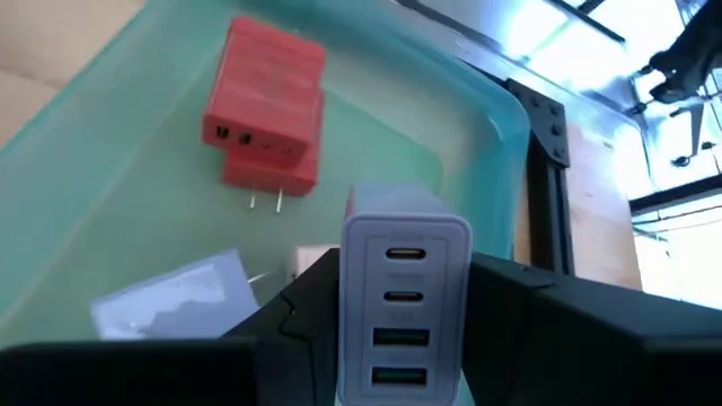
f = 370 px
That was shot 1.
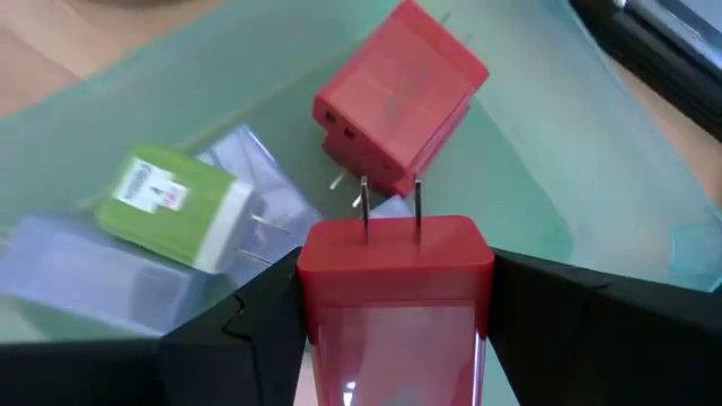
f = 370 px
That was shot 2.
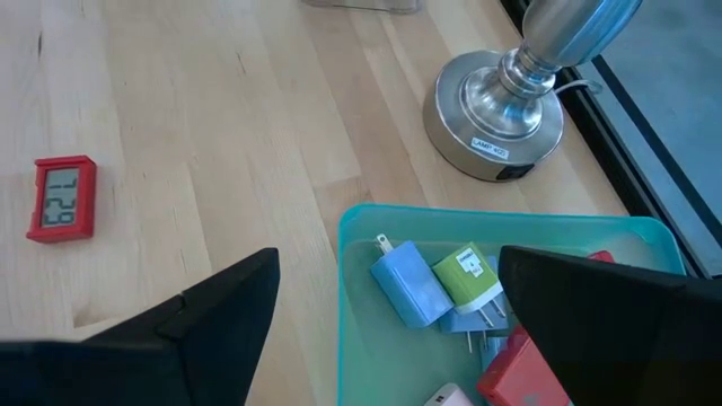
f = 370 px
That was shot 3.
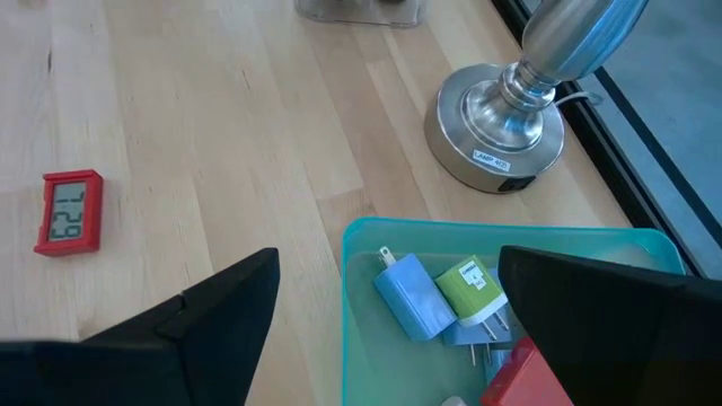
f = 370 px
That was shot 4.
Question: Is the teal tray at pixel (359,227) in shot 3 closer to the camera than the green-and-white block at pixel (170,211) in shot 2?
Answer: no

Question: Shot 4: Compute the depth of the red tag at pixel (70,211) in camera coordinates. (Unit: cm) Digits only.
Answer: 27.4

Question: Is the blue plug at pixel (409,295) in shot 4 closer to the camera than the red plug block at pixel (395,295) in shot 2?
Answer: no

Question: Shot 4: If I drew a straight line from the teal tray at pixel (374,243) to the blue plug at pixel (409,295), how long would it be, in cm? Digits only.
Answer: 5.4

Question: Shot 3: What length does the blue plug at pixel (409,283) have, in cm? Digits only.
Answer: 7.3

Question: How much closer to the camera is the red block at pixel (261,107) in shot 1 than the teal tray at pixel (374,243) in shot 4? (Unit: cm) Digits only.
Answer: 13.1

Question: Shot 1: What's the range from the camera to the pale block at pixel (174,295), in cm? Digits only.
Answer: 14.5

